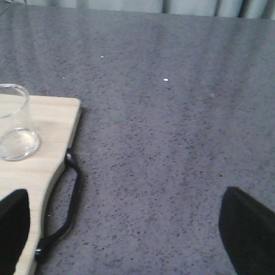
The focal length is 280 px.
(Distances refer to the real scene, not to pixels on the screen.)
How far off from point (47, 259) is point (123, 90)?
241 millimetres

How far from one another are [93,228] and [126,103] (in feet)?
0.591

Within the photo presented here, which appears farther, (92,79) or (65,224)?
(92,79)

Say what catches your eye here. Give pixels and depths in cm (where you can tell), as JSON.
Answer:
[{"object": "beaker", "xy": [7, 123]}, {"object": "black loop handle", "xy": [65, 200], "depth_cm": 26.8}]

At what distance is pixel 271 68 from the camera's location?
0.457 metres

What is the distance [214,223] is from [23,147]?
7.88 inches

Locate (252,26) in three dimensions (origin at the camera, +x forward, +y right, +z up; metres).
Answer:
(0.567, 0.230, 0.223)

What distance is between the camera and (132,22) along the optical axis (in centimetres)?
55.4

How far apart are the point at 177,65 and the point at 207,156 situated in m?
0.191

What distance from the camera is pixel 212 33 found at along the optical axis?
534 mm

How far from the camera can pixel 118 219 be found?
0.258 meters

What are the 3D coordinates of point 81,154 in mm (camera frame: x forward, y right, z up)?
(310, -62, -19)

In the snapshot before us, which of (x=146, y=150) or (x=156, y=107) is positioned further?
(x=156, y=107)

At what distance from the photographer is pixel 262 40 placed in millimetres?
525

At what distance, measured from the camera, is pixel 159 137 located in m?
0.334

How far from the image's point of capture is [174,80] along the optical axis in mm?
420

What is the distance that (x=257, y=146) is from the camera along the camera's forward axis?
0.332 metres

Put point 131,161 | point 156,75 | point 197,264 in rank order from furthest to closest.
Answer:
point 156,75 > point 131,161 > point 197,264
